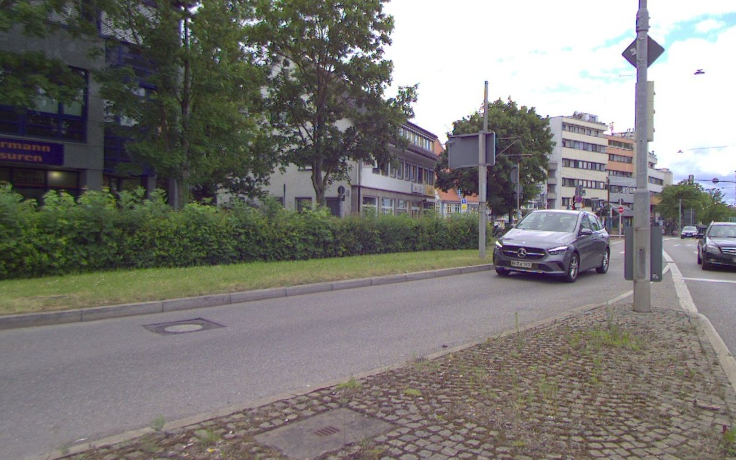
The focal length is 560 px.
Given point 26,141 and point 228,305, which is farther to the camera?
point 26,141

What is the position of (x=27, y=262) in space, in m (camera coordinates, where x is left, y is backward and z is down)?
(6.41, -11.02, 0.58)

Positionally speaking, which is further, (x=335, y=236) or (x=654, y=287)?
(x=335, y=236)

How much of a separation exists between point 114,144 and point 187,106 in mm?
3770

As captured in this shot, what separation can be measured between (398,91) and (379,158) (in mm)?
4189

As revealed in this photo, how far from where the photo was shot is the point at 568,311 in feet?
24.2

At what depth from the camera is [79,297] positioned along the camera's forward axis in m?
7.65

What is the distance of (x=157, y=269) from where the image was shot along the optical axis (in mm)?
10667

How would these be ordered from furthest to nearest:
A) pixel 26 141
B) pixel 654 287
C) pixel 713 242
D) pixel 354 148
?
pixel 354 148 > pixel 26 141 > pixel 713 242 > pixel 654 287

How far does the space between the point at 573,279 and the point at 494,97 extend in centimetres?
3856

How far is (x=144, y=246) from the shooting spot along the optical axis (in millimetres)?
12838

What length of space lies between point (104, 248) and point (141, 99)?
31.6ft

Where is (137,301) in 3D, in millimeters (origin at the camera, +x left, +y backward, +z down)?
(3062, -7744, 906)

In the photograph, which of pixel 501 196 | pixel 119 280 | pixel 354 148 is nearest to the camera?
pixel 119 280

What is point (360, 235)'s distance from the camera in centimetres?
1904

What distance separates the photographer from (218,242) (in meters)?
14.4

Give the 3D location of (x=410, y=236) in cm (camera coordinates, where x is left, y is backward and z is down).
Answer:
(-165, -2149, 23)

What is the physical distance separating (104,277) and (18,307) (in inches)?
105

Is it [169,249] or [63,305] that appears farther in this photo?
[169,249]

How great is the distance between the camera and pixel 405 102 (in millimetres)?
29769

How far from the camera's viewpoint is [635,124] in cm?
770

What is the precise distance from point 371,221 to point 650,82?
40.1 feet

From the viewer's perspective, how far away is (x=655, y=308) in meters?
7.63
